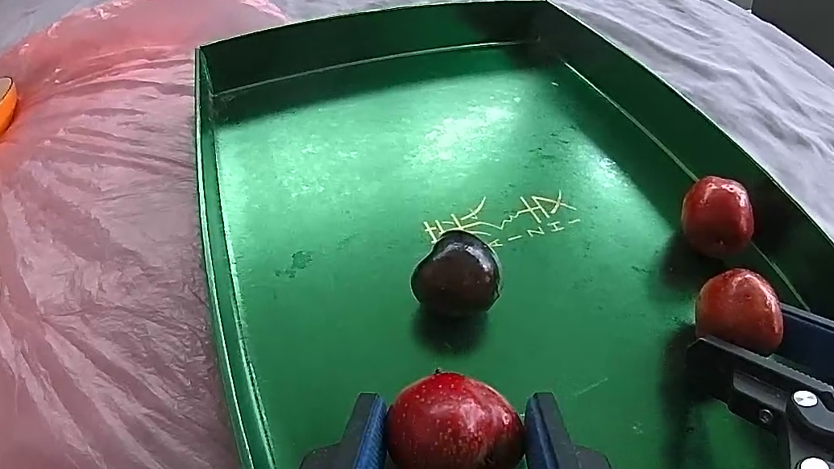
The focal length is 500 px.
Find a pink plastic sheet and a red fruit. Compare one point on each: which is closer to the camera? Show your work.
Pink plastic sheet: pixel (29, 331), depth ≈ 13.5 cm
Red fruit: pixel (454, 436), depth ≈ 10.8 cm
Comparison: 10.8 < 13.5
Closer to the camera: red fruit
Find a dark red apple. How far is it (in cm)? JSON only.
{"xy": [736, 305], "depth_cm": 14.2}
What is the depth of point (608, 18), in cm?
32.7
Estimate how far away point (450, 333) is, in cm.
15.8
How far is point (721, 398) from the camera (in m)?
0.14
